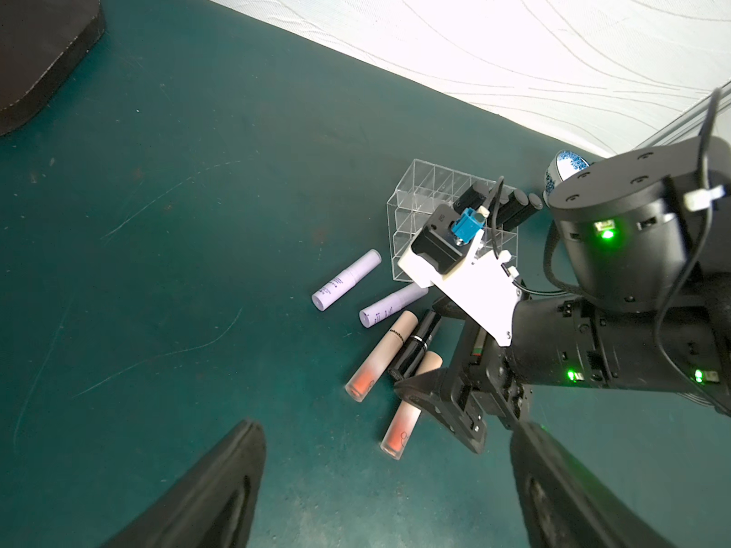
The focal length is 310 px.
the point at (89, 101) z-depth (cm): 28.2
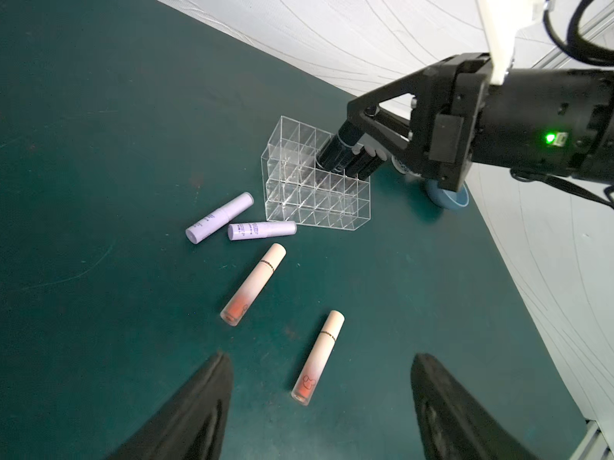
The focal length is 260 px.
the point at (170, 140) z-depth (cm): 29.8
